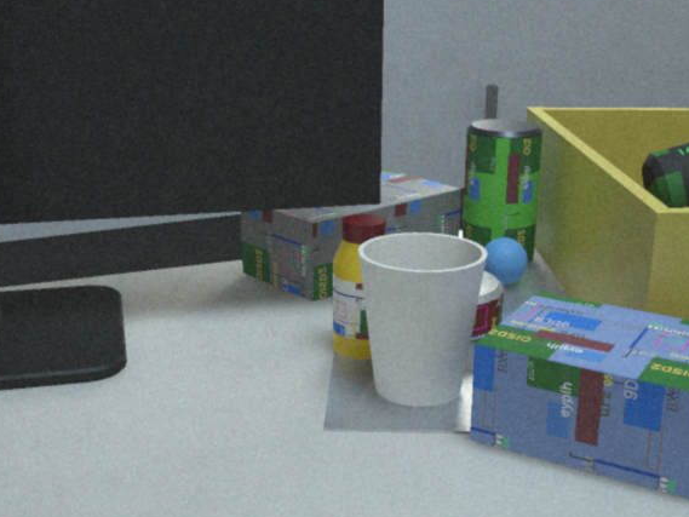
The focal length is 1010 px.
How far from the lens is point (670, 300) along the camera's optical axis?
63.8 centimetres

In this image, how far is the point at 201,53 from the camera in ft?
2.299

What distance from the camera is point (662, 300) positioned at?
638 mm

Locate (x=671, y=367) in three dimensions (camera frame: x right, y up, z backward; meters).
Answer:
(0.177, -0.059, -0.538)

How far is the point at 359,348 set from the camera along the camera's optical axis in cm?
69.9

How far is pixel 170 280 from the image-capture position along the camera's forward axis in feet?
2.833

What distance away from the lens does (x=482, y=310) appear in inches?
28.45

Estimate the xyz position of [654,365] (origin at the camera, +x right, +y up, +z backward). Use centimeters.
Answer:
(16.8, -5.8, -54.1)

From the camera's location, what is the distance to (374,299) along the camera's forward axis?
617mm

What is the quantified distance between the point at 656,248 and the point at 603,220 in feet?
0.350

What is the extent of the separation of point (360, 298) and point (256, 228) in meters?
0.187

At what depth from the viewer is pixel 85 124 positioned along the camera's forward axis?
69.8 cm

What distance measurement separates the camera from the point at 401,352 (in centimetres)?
61.9

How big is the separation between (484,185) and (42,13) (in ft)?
1.260

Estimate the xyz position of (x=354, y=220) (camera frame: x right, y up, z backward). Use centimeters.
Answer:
(0.7, 2.5, -68.9)
